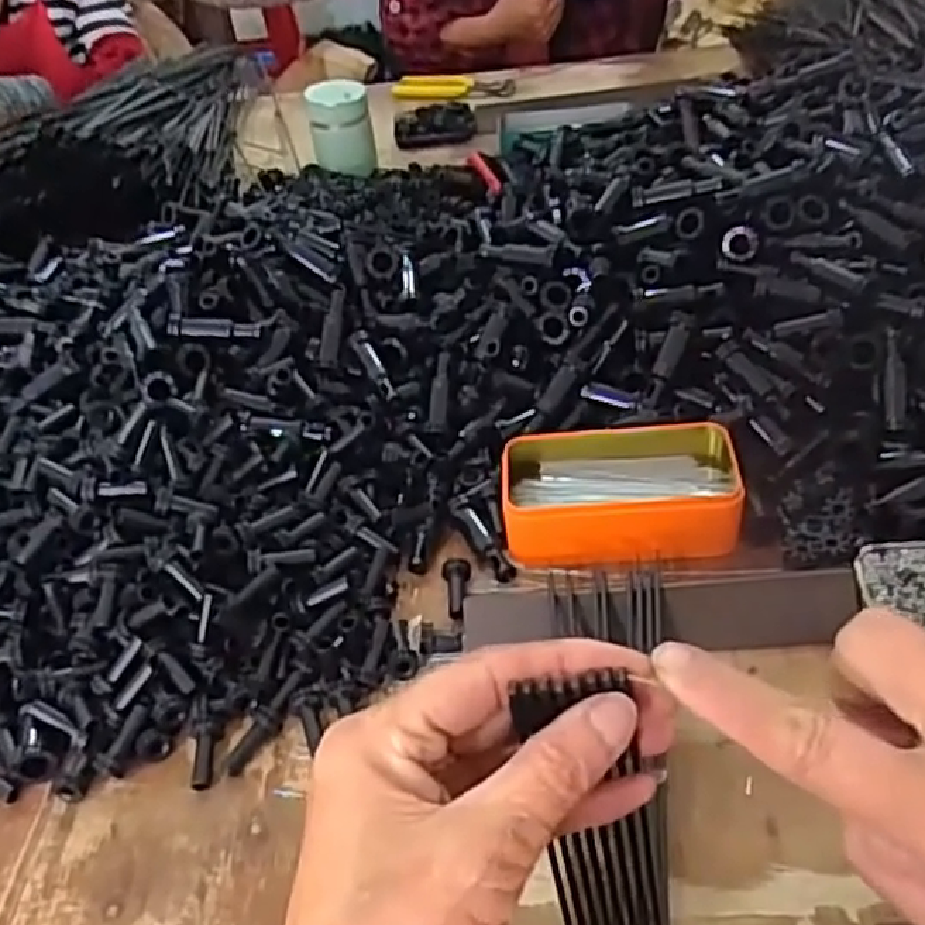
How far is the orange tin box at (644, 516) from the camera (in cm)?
60.4
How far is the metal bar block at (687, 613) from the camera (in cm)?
53.3
